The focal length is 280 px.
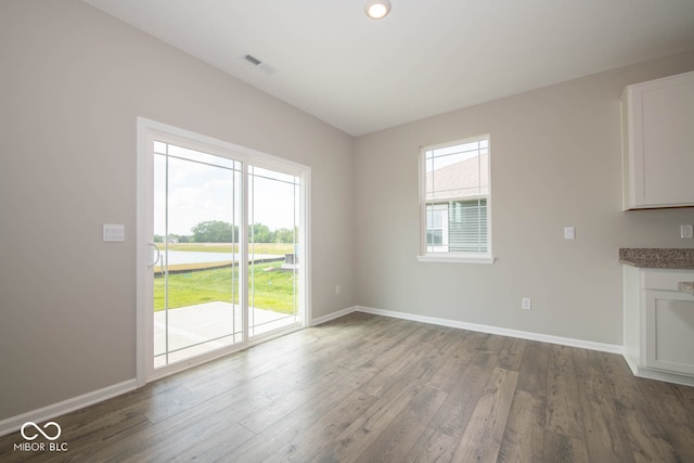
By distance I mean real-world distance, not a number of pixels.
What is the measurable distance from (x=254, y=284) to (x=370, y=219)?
2110 mm

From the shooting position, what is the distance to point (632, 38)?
2.41m

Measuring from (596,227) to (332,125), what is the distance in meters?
3.50

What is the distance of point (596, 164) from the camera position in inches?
114

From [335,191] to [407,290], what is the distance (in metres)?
1.84

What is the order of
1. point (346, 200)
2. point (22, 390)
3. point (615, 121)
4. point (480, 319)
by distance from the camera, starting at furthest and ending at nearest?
point (346, 200) → point (480, 319) → point (615, 121) → point (22, 390)

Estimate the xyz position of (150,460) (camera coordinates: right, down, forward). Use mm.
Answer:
(-1038, 1207, 1486)

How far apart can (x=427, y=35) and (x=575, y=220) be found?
95.3 inches

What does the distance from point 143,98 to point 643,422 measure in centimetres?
426

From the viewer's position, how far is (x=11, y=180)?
1760 millimetres

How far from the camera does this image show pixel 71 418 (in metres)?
1.86

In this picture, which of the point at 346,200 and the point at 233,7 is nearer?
the point at 233,7

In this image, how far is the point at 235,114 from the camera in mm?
2988

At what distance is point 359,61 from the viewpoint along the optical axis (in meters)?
2.73

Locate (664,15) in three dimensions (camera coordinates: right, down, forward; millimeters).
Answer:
(2432, -1655, 2160)

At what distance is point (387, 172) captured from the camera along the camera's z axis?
14.3 ft

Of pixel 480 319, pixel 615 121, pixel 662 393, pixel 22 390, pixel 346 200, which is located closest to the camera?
pixel 22 390

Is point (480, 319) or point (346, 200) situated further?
point (346, 200)

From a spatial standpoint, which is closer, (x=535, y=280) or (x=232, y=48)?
(x=232, y=48)

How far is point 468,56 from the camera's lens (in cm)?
265

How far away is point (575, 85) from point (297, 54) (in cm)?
293

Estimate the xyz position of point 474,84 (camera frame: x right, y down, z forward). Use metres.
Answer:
(1.41, -1.63, 3.12)

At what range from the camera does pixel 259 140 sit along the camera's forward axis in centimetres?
323
